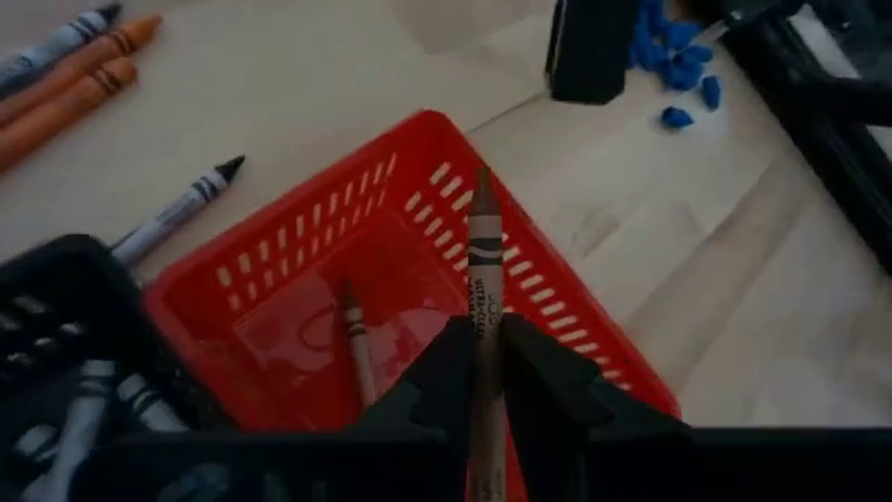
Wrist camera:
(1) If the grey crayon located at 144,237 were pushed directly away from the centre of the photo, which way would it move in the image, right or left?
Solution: Left
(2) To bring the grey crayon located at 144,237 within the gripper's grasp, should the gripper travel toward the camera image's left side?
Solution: Yes
